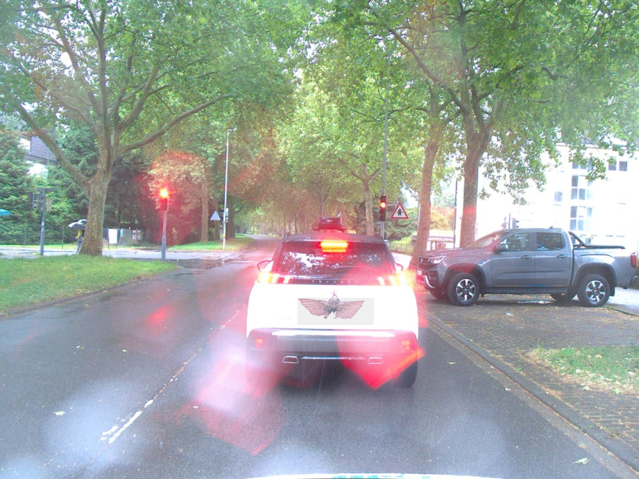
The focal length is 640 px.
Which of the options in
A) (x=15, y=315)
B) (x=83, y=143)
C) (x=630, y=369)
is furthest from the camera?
(x=83, y=143)

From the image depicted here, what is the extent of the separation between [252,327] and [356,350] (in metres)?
1.01

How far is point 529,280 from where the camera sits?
597 inches

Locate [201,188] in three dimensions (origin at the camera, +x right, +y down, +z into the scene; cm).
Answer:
(-1115, -461, 6167)

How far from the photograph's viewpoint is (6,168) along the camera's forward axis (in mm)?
49391

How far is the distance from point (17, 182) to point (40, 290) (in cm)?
3957

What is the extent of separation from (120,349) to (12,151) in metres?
46.1

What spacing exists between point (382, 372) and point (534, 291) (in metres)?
10.2

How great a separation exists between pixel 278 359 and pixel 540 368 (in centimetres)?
327

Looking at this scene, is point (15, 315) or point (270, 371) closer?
point (270, 371)

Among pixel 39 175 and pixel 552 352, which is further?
pixel 39 175

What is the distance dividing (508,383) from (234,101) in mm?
27057

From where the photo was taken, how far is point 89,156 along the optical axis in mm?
58422

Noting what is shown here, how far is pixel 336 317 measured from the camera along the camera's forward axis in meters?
6.15

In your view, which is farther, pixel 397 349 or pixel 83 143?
pixel 83 143

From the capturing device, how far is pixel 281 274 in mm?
6316

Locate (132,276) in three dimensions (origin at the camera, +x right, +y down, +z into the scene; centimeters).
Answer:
(-566, 108, 1985)

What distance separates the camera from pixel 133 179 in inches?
2625

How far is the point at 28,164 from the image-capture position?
5068 cm

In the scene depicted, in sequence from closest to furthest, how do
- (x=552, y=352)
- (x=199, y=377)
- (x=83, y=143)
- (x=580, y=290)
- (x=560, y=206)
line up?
(x=199, y=377) → (x=552, y=352) → (x=580, y=290) → (x=560, y=206) → (x=83, y=143)

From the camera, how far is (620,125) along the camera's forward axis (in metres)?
18.8

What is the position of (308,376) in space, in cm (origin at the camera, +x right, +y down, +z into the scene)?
(-11, 122, 605)

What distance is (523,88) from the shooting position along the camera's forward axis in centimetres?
1663
